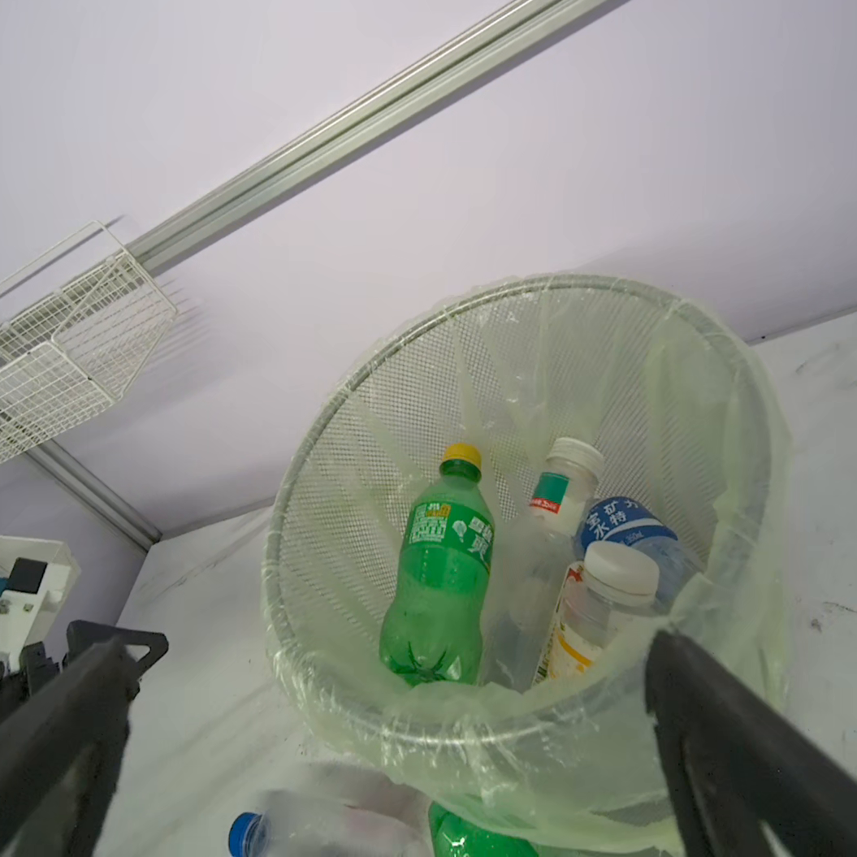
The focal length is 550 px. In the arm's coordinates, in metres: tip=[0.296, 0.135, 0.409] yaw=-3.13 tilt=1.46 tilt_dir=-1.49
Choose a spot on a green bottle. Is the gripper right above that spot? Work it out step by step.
Green bottle: at (443, 559)
Going straight down, the gripper lands: below the image
Gap right in the image ≈ -0.072 m
Gap up in the image ≈ 0.175 m
Image right, in the arm's axes = (cos(yaw), sin(yaw)) = (cos(-3.13), sin(-3.13)) = (-1.000, -0.012)
Image up, in the arm's axes = (-sin(yaw), cos(yaw)) = (0.012, -1.000)
Move = gap right · image right + gap up · image up = -0.072 · (-1.000, -0.012) + 0.175 · (0.012, -1.000) = (0.074, -0.174) m
New position = tip + move = (0.296, 0.135) + (0.074, -0.174) = (0.370, -0.039) m
Distance to move = √(0.074² + (-0.174)²) = 0.189 m
Lined up (within 0.02 m)? 0.189 ≥ 0.02, so no
